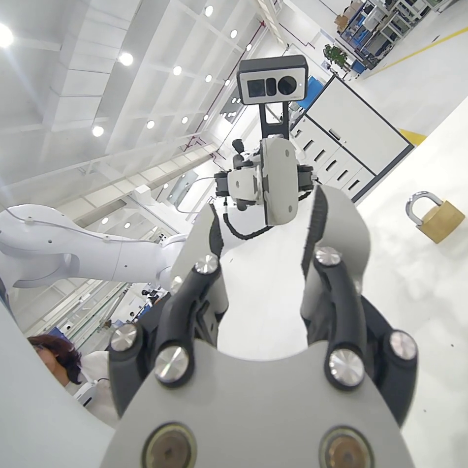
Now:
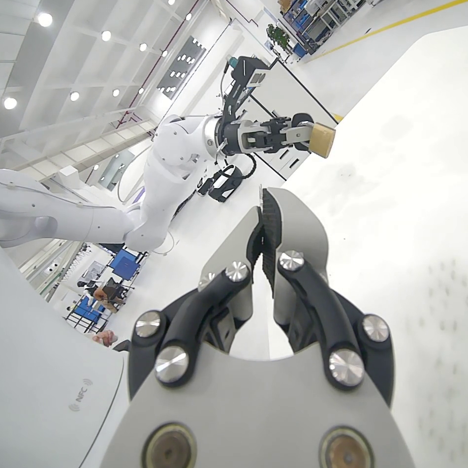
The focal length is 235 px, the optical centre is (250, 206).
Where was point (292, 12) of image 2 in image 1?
[349, 30]
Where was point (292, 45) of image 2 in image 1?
[350, 62]
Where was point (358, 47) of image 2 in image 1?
[426, 56]
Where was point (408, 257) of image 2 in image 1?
out of view
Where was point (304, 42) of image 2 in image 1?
[363, 58]
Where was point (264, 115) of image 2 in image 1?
[320, 135]
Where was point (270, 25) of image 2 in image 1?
[327, 45]
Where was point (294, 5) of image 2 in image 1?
[352, 23]
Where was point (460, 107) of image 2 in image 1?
out of view
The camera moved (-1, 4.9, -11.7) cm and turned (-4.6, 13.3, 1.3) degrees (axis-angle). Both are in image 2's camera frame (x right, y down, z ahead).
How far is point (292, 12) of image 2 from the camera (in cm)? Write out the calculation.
Match in image 1: (349, 30)
Lens distortion: too large to triangulate
Estimated depth ≈ 546.3 cm
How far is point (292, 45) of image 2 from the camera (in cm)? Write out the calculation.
Match in image 1: (350, 62)
Lens distortion: too large to triangulate
Estimated depth ≈ 612.7 cm
